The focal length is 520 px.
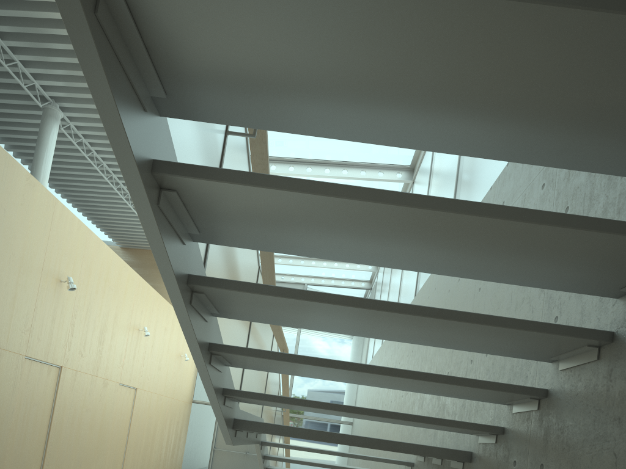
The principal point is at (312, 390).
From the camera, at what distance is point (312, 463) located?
556cm

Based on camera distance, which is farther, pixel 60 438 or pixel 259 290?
pixel 60 438

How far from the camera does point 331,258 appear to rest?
6.00 feet

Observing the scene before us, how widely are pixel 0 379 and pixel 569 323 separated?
19.9ft

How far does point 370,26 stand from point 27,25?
239 inches

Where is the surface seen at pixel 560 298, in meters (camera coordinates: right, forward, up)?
(1.09, 2.28, 0.40)

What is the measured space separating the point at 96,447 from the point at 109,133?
335 inches

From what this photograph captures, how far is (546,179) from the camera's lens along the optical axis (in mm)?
2648

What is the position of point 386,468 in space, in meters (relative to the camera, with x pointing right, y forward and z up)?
(0.98, 6.96, -1.05)

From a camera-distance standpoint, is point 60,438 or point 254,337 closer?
point 254,337

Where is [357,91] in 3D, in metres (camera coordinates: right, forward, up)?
(0.10, 1.18, 0.68)

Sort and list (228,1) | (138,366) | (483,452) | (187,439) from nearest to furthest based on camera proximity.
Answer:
(228,1) → (483,452) → (138,366) → (187,439)

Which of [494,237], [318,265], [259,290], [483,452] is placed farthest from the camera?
[318,265]

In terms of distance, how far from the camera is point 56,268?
22.6 ft

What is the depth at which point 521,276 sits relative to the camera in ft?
5.72

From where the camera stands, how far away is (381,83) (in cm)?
114

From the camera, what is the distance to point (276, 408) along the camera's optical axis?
6.57 metres

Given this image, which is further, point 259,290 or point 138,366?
point 138,366

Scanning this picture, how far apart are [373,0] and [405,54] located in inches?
5.5

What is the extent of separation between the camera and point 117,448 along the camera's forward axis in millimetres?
9937

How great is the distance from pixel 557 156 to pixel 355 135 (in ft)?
1.69

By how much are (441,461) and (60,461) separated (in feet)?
19.8

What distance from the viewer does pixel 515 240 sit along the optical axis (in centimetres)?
148
